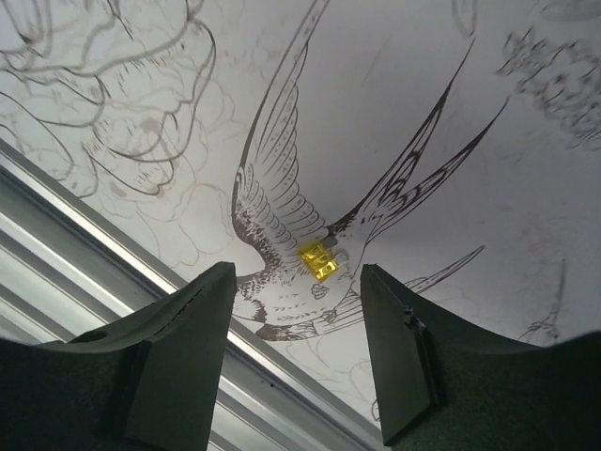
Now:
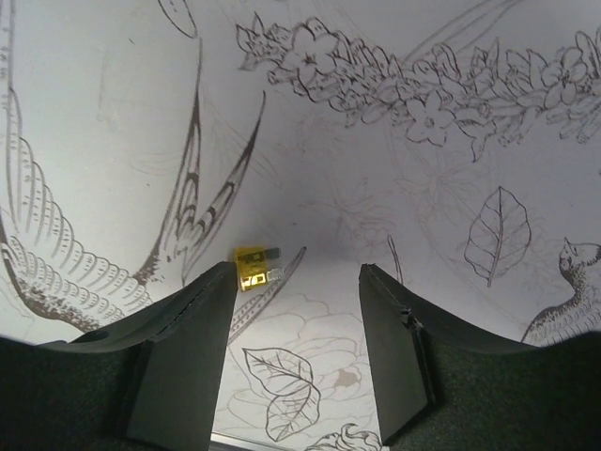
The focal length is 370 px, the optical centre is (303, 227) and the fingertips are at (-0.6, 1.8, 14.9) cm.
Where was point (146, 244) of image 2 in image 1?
[351, 201]
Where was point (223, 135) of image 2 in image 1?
[457, 126]
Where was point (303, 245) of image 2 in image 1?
[483, 244]
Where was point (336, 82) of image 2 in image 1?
[576, 104]
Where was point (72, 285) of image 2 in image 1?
[276, 219]
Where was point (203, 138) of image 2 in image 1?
[438, 124]
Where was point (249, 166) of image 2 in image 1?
[466, 159]
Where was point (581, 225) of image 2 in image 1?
out of view
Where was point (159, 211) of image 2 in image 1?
[374, 177]
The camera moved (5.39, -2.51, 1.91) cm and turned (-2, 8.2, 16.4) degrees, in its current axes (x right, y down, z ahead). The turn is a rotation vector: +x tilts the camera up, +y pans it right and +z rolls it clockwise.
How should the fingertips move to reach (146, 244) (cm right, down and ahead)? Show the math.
Match in image 1: (351, 201)
Lens distortion: small
With the camera's turn undone = (351, 201) rotated by (2, -8.2, -16.4) degrees = (287, 183)
Disparity in x = 287 − 146 = 141 px
Pixels from centre = 287 − 303 = -16 px
Depth = (focal length × move right − pixels from centre × move ahead) / disparity = (370 × 5.39 − (-16) × 1.91) / 141 = (1994.3 − (-30.56)) / 141 = 2024.86 / 141 = 14.4 cm
Right of the camera = (x − centre x) × depth / focal length = (146 − 303) × 14.4 / 370 = -6.1 cm
Down from the camera = (y − centre y) × depth / focal length = (244 − 227) × 14.4 / 370 = 0.7 cm
Offset = (right, down, depth) − fingertips = (-6.1, 0.7, 14.4) − (-0.6, 1.8, 14.9) = (-5.5, -1.1, -0.5) cm
Would the fingertips close on that exact spot? no
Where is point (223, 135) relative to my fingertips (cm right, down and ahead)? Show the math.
Match in image 1: (457, 126)
Lens distortion: small
With the camera's turn undone = (457, 126) rotated by (2, -8.2, -16.4) degrees = (365, 86)
Disparity in x = 365 − 223 = 142 px
Pixels from centre = 365 − 303 = 62 px
Depth = (focal length × move right − pixels from centre × move ahead) / disparity = (370 × 5.39 − 62 × 1.91) / 142 = (1994.3 − 118.42) / 142 = 1875.88 / 142 = 13.2 cm
Right of the camera = (x − centre x) × depth / focal length = (223 − 303) × 13.2 / 370 = -2.9 cm
Down from the camera = (y − centre y) × depth / focal length = (135 − 227) × 13.2 / 370 = -3.3 cm
Offset = (right, down, depth) − fingertips = (-2.9, -3.3, 13.2) − (-0.6, 1.8, 14.9) = (-2.3, -5.1, -1.7) cm
Would the fingertips close on that exact spot? no
